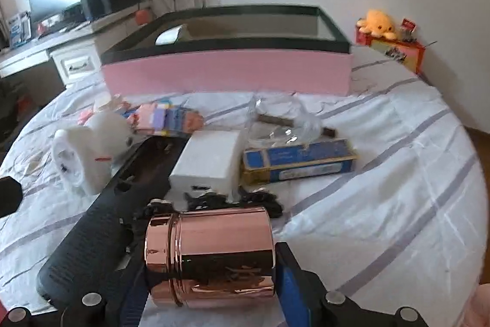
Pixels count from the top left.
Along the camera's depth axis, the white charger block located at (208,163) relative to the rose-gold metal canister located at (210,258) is farther.
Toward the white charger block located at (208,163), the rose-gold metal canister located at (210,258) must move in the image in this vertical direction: up.
